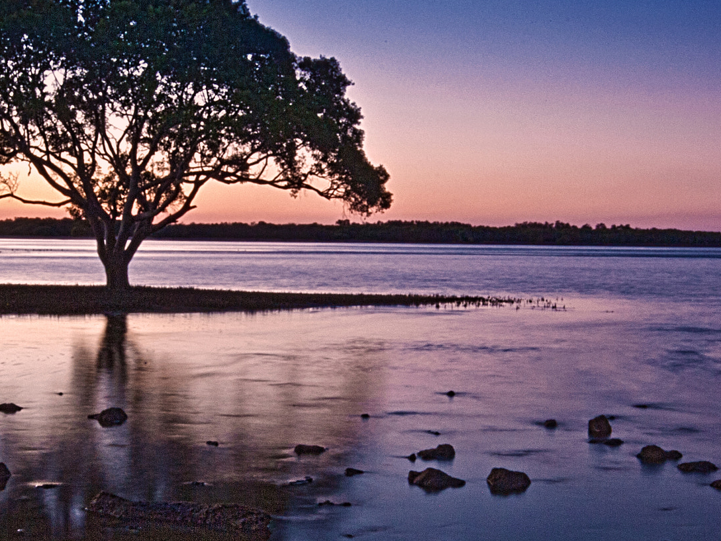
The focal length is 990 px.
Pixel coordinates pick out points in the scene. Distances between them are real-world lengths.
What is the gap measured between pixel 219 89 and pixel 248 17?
14.2 feet

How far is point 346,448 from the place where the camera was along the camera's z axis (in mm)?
16152

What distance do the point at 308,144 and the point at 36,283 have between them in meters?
32.1

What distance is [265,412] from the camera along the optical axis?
1942 cm

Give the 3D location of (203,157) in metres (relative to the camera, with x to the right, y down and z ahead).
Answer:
(-7.23, -5.25, 46.17)

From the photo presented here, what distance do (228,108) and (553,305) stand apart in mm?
21939

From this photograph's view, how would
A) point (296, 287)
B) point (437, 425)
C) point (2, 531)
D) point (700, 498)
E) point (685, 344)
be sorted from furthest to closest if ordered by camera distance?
point (296, 287) > point (685, 344) > point (437, 425) > point (700, 498) > point (2, 531)

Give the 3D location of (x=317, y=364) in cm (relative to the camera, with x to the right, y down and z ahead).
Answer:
(-115, 254, 2689)

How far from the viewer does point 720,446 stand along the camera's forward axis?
669 inches

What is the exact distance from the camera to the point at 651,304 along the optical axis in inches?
2287

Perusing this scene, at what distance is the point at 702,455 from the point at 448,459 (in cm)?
443

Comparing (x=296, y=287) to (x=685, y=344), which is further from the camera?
(x=296, y=287)

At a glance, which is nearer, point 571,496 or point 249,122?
point 571,496

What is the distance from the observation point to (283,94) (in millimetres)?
44360

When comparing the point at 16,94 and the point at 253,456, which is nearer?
the point at 253,456

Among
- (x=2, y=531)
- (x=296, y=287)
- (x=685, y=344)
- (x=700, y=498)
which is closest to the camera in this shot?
(x=2, y=531)

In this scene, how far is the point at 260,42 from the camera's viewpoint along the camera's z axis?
46.1 meters

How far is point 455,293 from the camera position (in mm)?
66879

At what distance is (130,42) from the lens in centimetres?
4130

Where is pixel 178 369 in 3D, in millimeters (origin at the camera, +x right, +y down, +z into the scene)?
(-4628, 2514, 25624)

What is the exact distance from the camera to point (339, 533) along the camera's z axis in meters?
11.3

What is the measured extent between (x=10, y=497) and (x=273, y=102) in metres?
31.1

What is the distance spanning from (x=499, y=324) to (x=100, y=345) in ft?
56.7
